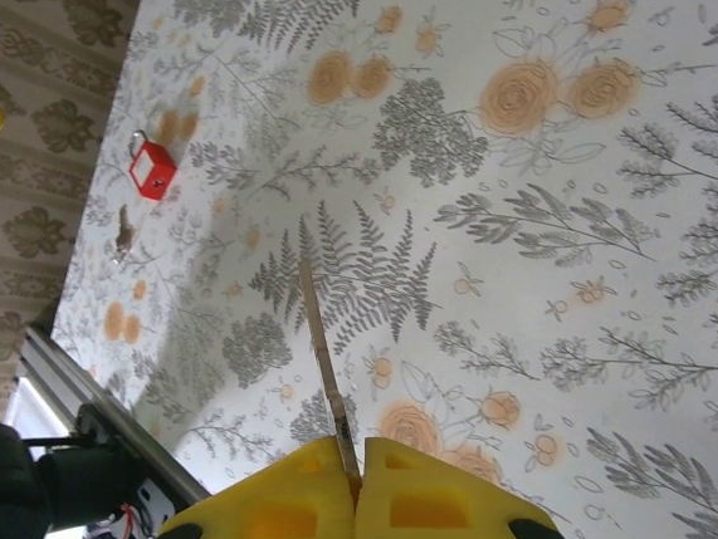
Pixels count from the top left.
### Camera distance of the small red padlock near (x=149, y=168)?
46 cm

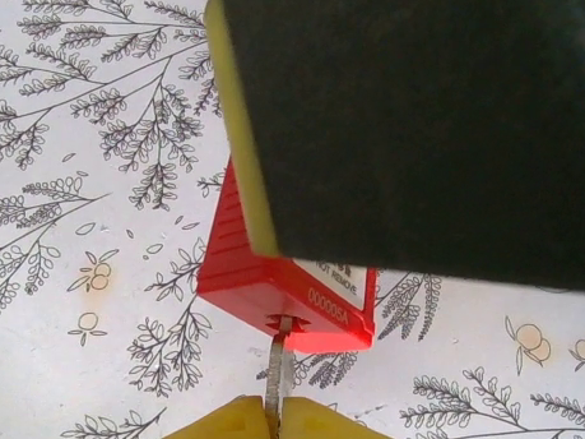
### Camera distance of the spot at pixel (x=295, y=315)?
10 cm

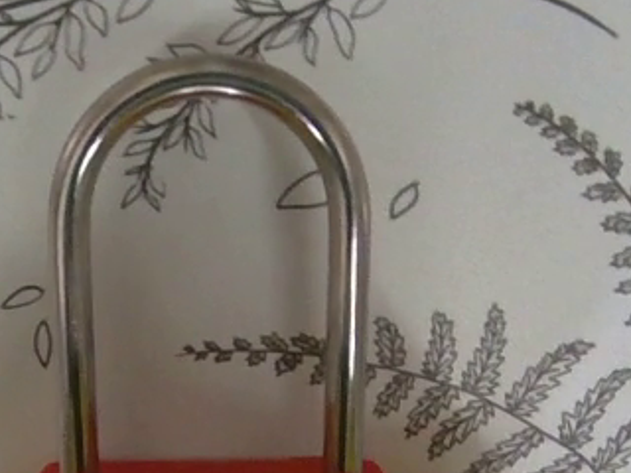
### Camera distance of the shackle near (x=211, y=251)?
8 cm

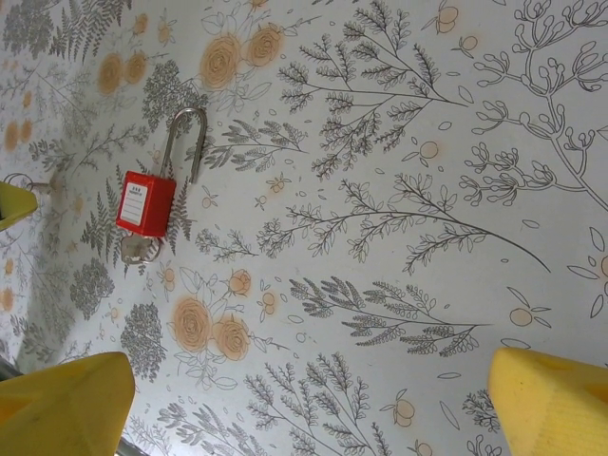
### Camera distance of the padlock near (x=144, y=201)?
28 cm

